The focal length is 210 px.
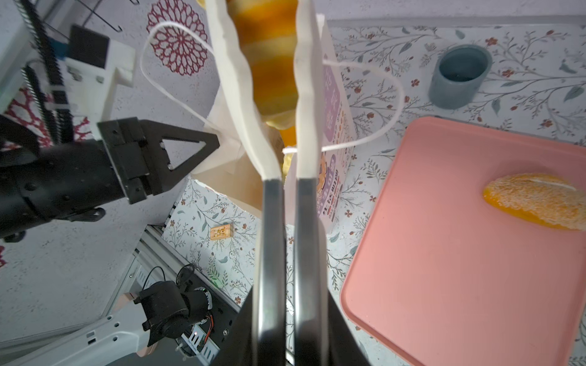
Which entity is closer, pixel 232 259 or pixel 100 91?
pixel 100 91

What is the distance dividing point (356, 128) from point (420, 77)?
0.163 m

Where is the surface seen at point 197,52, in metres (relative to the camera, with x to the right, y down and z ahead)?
(-0.283, -0.363, 0.599)

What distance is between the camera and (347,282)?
383 millimetres

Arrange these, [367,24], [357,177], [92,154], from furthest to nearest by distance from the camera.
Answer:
[367,24], [357,177], [92,154]

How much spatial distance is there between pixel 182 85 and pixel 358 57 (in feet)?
1.617

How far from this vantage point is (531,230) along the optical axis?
1.023ft

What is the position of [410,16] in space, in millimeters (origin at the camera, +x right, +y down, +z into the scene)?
(289, -384, 502)

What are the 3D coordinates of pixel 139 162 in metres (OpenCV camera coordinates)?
(-0.130, -0.017, 0.174)

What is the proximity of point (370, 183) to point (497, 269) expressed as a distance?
0.718 ft

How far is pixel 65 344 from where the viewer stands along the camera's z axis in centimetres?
28.3

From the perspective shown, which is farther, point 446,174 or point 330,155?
point 446,174

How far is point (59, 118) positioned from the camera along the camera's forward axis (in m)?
0.166

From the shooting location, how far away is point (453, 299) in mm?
325

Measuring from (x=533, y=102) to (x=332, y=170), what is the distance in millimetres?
366

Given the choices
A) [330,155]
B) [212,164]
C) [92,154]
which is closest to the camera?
[92,154]

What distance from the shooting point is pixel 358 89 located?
19.21 inches

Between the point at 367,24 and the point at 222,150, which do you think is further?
the point at 367,24

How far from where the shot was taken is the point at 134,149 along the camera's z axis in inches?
6.74

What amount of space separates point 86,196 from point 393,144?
0.460 meters

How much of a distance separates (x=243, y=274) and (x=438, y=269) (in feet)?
1.241

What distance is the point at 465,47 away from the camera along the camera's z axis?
350 mm

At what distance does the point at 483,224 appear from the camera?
0.334 m
